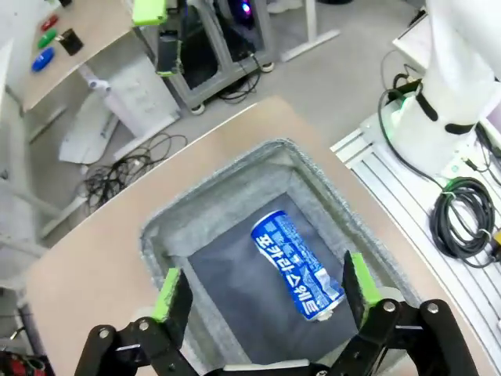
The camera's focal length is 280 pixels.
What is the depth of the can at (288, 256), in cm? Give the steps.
Physical size ≈ 13.5 cm
Edge pixels: (260, 218), (331, 314)
Size in pixels = √((331 − 260)² + (314 − 218)²) = 119 px
Distance from the camera = focal length × physical size ÷ size in pixels = 280 × 13.5 ÷ 119 = 31.8 cm
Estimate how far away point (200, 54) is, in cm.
148.6
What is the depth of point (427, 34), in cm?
52.8
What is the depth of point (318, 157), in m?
0.40
